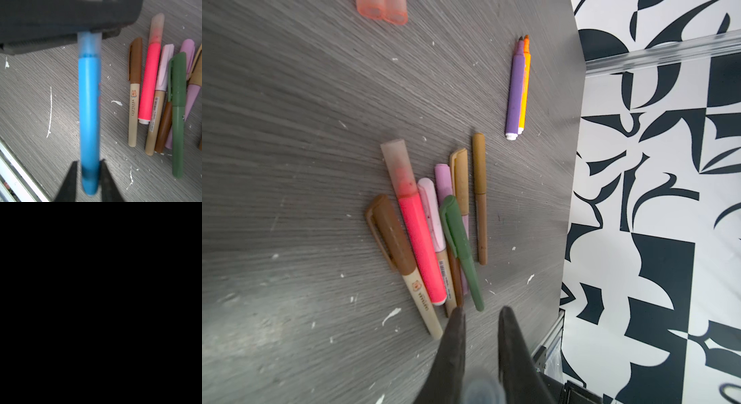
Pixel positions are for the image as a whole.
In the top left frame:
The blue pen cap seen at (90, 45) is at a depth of 0.068 m.
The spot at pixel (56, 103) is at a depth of 0.178 m.
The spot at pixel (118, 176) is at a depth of 0.165 m.
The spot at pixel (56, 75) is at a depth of 0.180 m.
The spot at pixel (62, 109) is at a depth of 0.177 m.
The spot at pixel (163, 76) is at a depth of 0.152 m.
